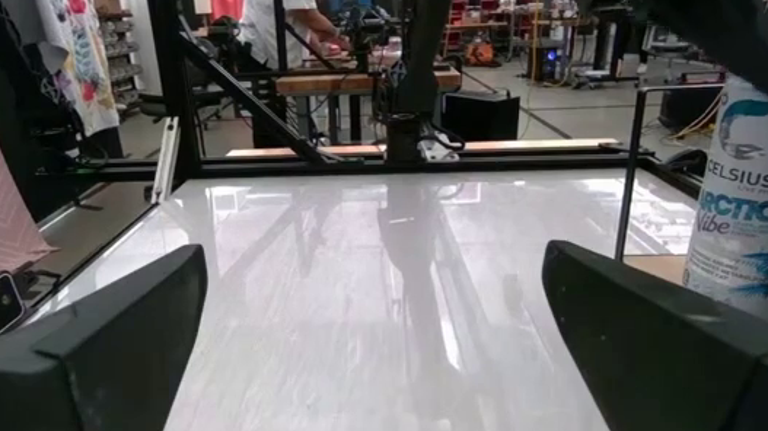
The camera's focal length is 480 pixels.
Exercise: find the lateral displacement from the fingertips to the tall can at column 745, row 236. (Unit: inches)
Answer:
right 9.4 inches
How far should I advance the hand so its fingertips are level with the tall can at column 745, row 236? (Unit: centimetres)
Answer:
roughly 16.2 centimetres
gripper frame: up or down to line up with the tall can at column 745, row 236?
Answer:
down
